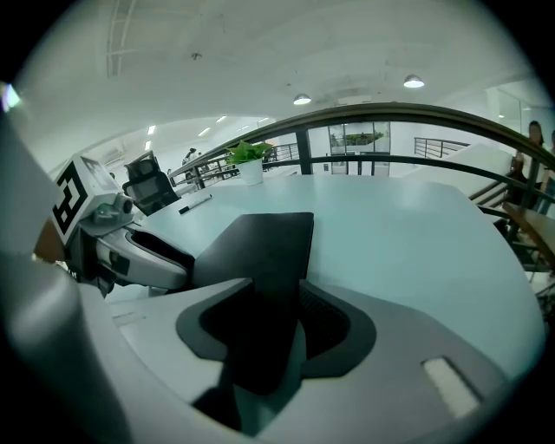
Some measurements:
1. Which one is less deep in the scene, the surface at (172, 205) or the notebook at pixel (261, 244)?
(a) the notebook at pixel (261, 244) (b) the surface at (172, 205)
a
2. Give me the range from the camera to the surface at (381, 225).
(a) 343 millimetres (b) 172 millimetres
b
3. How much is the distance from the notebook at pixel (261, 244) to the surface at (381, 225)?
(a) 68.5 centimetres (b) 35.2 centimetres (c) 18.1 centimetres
c
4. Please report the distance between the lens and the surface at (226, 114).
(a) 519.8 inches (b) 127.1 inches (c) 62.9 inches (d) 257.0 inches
b
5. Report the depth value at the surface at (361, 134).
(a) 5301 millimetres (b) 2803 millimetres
a
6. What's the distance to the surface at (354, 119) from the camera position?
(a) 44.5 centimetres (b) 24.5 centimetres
a
